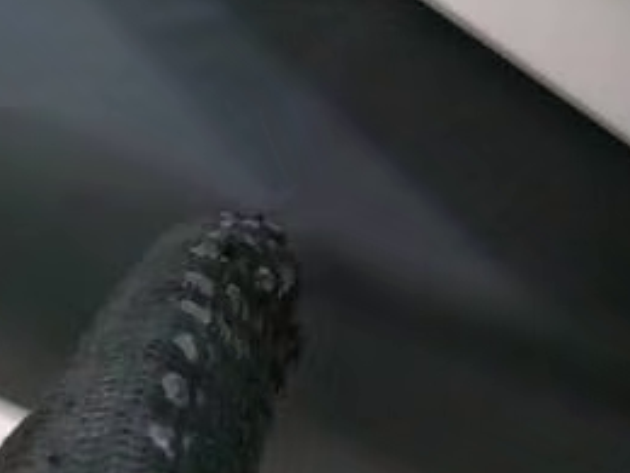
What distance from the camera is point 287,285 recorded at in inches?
3.70

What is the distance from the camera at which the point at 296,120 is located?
0.130 meters

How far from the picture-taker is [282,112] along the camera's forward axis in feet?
0.430

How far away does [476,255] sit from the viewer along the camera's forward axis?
0.111m

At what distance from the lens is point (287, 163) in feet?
0.415

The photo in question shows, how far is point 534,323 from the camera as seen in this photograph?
0.104 meters

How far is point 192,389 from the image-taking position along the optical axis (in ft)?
0.223

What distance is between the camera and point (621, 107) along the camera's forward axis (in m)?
0.097

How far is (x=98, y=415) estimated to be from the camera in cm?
6.4

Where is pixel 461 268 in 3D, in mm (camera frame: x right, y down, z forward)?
(17, 3, 110)
